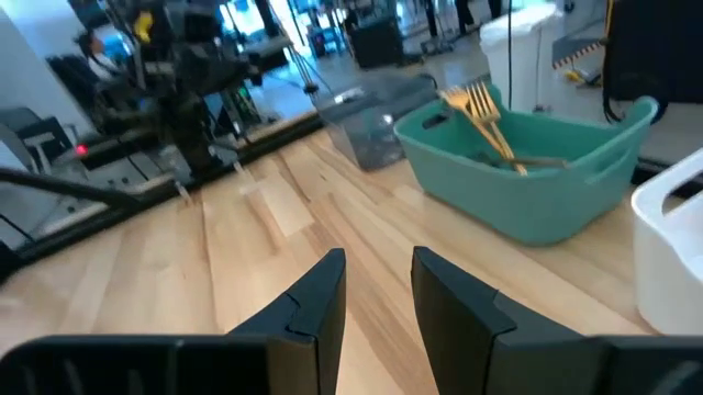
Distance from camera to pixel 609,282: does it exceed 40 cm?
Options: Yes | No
No
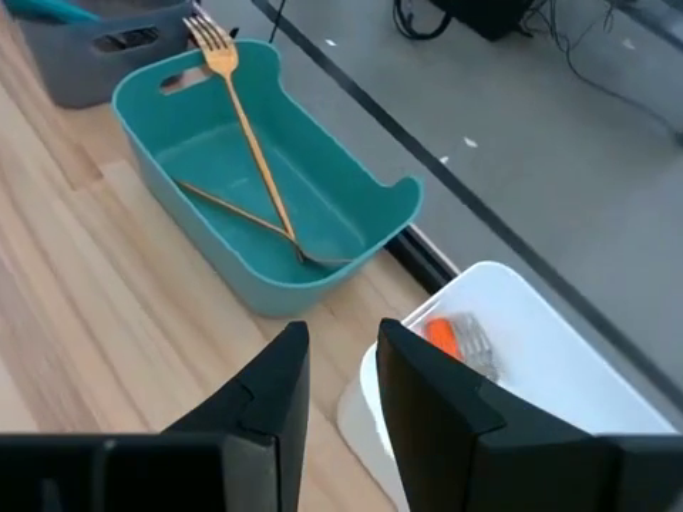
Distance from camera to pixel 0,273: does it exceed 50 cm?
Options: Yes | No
No
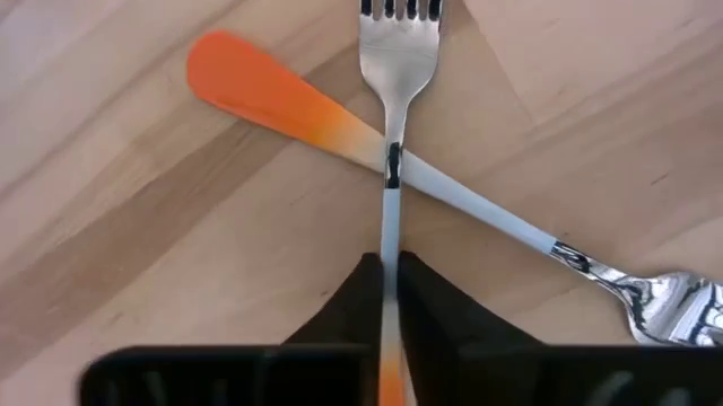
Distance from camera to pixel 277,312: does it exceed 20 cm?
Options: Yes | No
No
